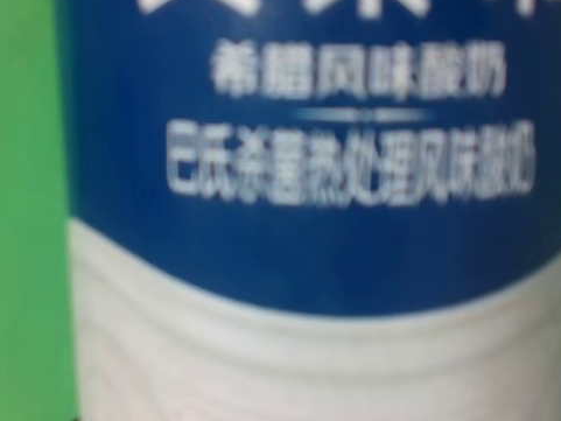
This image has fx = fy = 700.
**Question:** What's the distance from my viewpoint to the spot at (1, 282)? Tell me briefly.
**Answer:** It's roughly 7.5 inches from the lens.

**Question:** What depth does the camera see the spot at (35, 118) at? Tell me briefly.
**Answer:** Roughly 7.3 inches from the viewpoint.

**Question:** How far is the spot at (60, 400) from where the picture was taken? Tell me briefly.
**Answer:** Estimated at 7.7 inches.

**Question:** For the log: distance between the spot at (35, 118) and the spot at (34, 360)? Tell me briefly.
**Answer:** It comes to 2.6 inches.

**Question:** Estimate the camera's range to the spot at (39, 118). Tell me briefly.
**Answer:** The spot at (39, 118) sits about 7.3 inches away.

